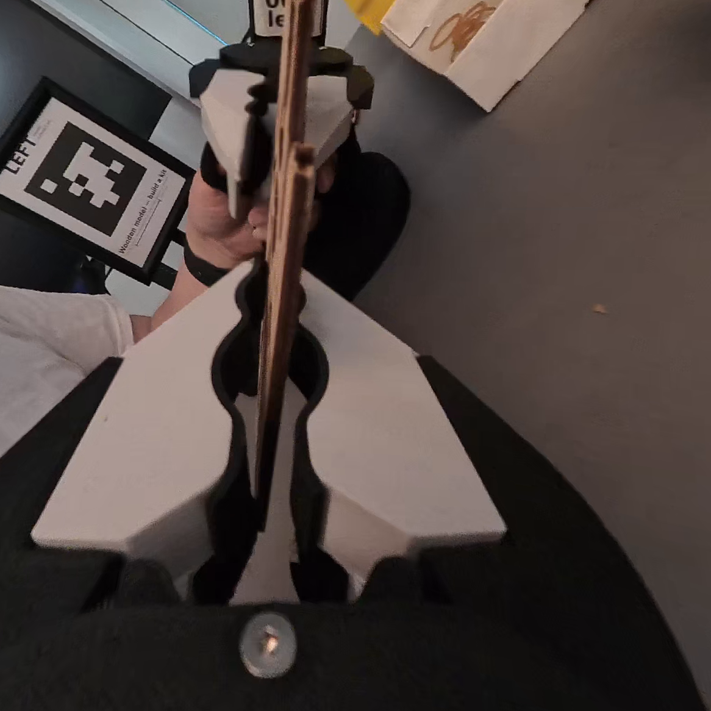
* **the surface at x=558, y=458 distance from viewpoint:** 15.3 cm
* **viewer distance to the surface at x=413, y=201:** 27.9 cm
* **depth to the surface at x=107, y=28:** 209.8 cm
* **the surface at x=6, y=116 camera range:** 115.4 cm
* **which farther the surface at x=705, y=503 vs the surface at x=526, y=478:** The surface at x=705, y=503
